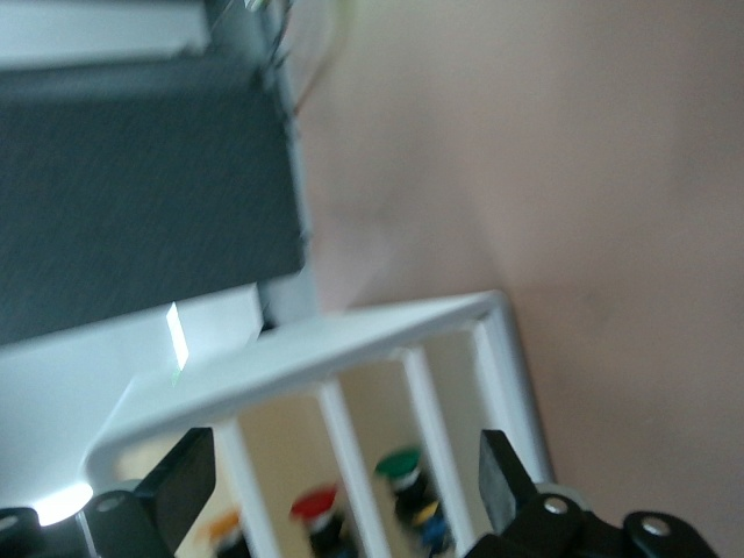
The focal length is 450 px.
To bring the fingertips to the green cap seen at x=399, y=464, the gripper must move 2.8 cm right, 9.5 cm down and 17.9 cm forward.
